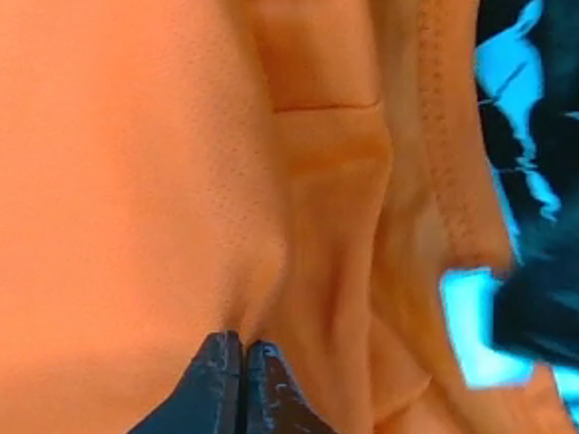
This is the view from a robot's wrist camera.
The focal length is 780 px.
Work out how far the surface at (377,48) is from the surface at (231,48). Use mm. Approx. 35 millimetres
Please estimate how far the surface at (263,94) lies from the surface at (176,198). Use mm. Approx. 27 millimetres
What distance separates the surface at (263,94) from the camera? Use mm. Approx. 155 millimetres
